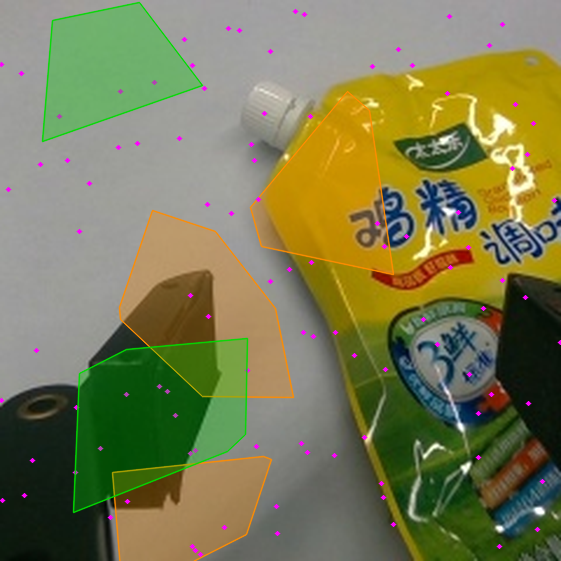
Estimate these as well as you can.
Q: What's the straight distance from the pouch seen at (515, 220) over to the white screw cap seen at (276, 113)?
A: About 9.3 centimetres apart.
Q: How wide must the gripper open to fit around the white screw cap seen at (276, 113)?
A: About 2.1 centimetres, judging by the image.
